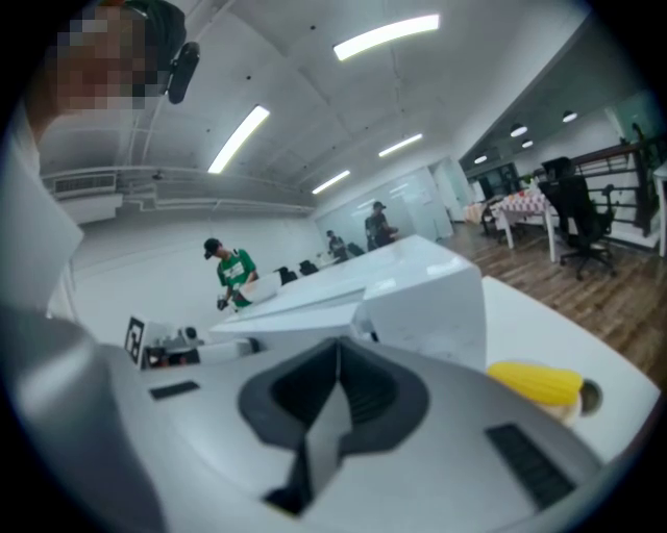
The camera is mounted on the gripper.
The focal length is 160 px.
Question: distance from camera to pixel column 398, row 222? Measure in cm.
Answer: 474.6 centimetres

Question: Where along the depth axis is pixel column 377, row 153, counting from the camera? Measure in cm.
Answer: 439.5 centimetres

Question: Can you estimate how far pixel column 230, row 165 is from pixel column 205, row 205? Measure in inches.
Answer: 49.4 inches

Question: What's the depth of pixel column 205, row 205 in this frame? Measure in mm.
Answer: 2335 millimetres

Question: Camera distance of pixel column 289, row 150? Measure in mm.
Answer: 3379 millimetres

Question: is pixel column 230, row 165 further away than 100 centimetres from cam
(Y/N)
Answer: Y

